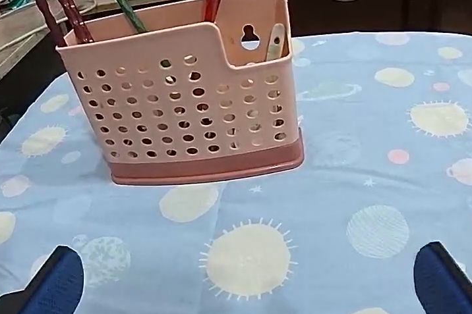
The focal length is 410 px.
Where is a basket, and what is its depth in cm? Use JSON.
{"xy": [181, 103], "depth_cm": 31.9}
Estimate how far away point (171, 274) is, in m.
0.288
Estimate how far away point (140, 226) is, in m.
0.331
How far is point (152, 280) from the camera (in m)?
0.286
